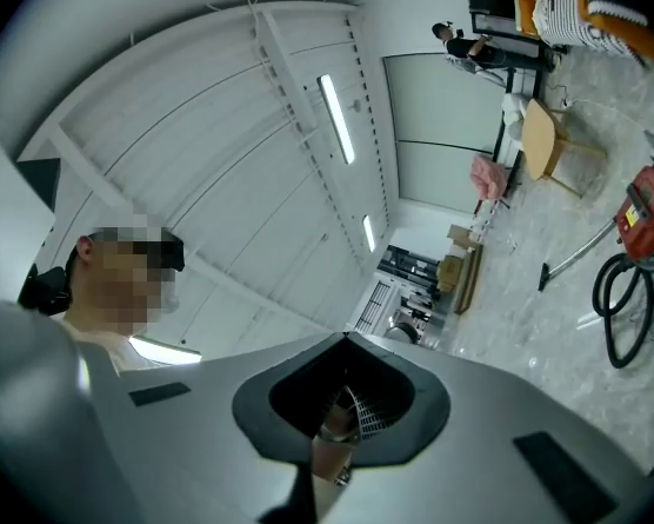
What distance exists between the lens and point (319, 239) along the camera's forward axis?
118.23 inches

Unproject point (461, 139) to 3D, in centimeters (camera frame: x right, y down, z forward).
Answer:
(255.4, -233.7, 239.8)

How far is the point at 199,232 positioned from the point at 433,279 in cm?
743.5

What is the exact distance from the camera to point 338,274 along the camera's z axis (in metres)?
3.911

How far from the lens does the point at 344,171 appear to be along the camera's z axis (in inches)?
112.47

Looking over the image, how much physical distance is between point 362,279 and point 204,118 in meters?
4.882

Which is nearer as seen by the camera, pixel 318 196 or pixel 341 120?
pixel 341 120

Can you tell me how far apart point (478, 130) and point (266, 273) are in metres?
4.327

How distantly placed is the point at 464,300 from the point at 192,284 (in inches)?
197.66

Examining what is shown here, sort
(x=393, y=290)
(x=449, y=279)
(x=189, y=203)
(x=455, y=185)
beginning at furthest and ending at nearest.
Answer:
(x=393, y=290) > (x=449, y=279) > (x=455, y=185) > (x=189, y=203)

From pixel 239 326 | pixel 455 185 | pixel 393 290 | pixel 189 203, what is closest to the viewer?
pixel 189 203

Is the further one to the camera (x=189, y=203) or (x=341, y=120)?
(x=341, y=120)

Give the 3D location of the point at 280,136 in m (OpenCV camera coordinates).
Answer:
(-0.562, -1.427, 1.746)

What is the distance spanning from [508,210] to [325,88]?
3.614 meters

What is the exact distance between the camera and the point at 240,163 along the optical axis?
5.118 feet

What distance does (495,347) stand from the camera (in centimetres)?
149.3

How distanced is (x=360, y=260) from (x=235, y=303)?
324.9 cm

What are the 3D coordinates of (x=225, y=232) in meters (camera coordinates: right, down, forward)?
(-1.060, -0.291, 1.722)

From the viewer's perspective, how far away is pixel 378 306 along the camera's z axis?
24.823 ft

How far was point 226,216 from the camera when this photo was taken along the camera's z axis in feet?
5.477

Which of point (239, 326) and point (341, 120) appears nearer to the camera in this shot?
point (341, 120)

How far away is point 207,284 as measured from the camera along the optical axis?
173.3 cm

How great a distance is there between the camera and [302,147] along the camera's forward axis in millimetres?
2040
